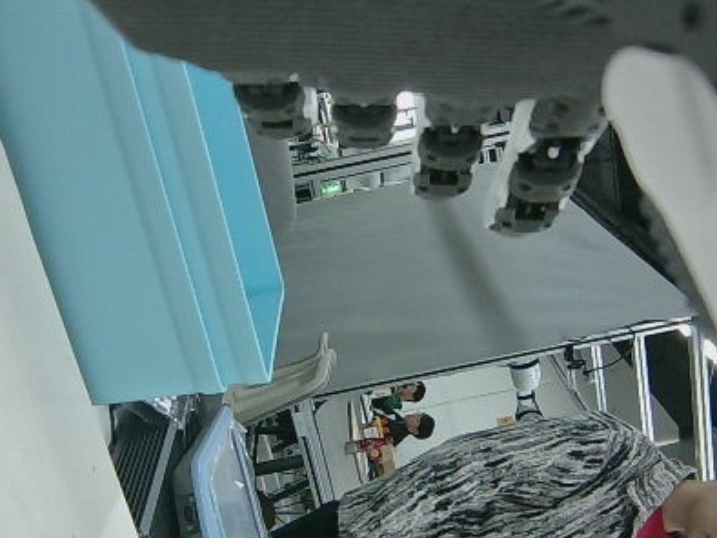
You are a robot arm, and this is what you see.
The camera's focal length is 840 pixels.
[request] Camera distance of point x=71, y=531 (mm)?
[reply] It's 482 millimetres away.
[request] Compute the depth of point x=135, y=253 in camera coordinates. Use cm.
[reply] It's about 52.5 centimetres away.
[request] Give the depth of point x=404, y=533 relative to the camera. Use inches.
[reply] 63.7 inches.
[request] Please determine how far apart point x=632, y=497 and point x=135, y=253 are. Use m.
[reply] Straight line: 1.334 metres.
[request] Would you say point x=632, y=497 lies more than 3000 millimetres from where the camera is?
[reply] No
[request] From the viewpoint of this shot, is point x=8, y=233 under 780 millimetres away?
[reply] Yes
